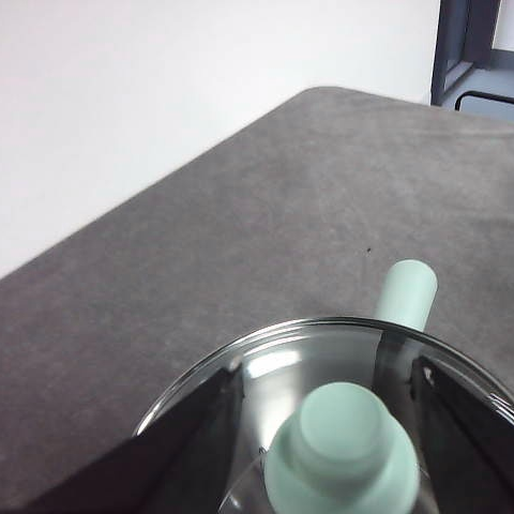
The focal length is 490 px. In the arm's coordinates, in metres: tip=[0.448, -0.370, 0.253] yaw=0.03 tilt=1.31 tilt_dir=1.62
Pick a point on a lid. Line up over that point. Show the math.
Lid: at (341, 446)
Spot straight below the gripper: (338, 443)
Offset right in the picture ≈ 0.001 m
Offset up in the picture ≈ 0.000 m
Picture right, in the arm's axes = (cos(yaw), sin(yaw)) = (cos(0.03), sin(0.03)) = (1.000, 0.030)
Picture up, in the arm's axes = (-sin(yaw), cos(yaw)) = (-0.030, 1.000)
Move = offset right · picture right + offset up · picture up = 0.001 · (1.000, 0.030) + 0.000 · (-0.030, 1.000) = (0.001, 0.000) m
Goal = tip + move = (0.448, -0.370) + (0.001, 0.000) = (0.449, -0.370) m
Length of the move = √(0.001² + 0.000²) = 0.001 m
Lined up already (within 0.02 m)? 0.001 < 0.02, so yes
